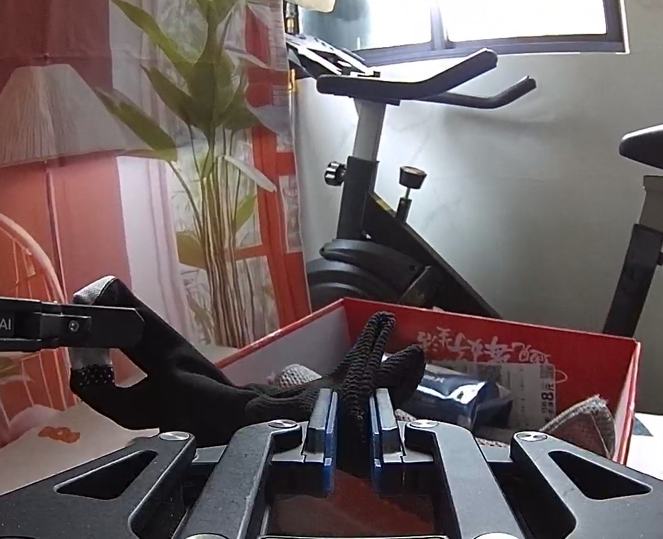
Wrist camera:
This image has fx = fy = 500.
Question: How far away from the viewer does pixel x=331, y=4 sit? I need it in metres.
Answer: I'd say 1.32 metres.

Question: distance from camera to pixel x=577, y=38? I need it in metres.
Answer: 1.05 metres from the camera.

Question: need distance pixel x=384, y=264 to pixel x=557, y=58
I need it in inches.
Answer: That's roughly 25 inches.

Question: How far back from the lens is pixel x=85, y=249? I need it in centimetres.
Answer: That's 59 centimetres.

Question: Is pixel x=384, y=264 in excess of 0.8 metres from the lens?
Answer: Yes

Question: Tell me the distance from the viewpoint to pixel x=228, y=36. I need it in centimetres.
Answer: It's roughly 76 centimetres from the lens.

